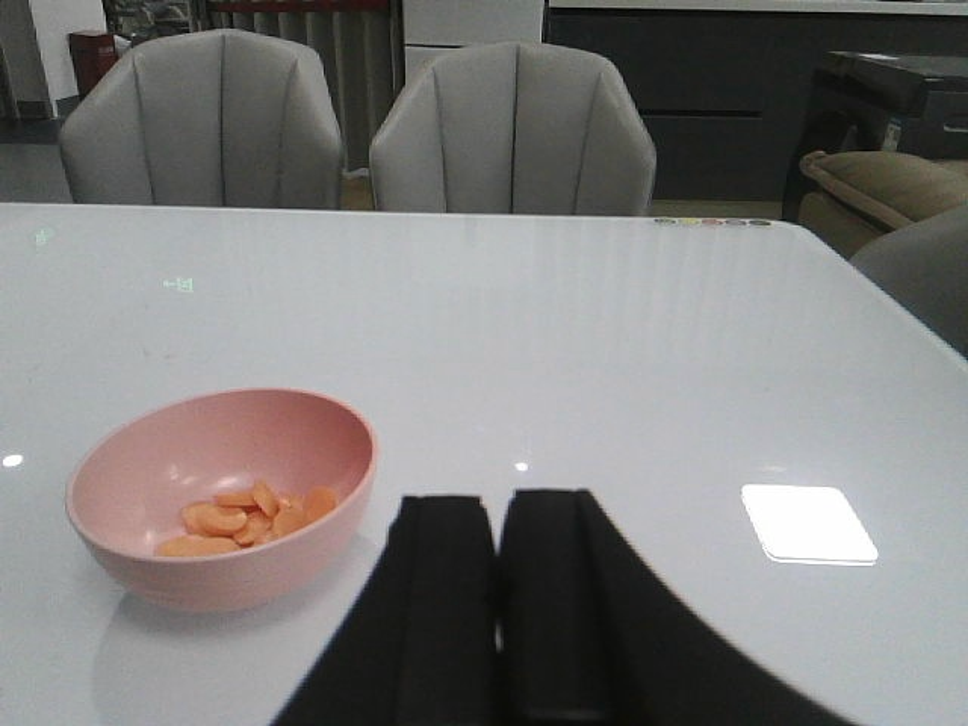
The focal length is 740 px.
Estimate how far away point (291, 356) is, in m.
0.565
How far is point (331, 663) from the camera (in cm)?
7.9
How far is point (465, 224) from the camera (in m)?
0.874
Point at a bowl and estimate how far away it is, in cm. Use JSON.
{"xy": [200, 446], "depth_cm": 39.2}
